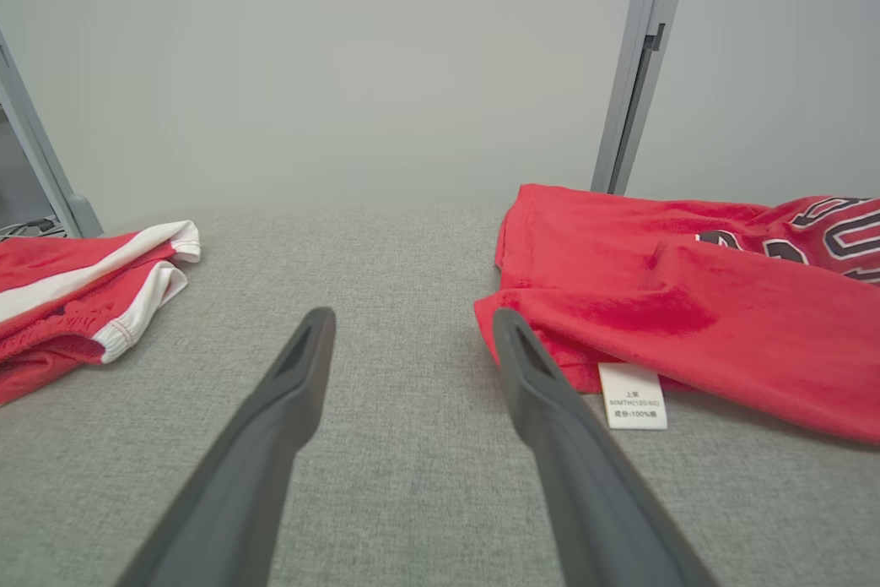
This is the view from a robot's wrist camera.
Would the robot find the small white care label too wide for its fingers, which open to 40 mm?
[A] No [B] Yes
[A]

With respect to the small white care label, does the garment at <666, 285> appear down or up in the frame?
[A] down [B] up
[B]

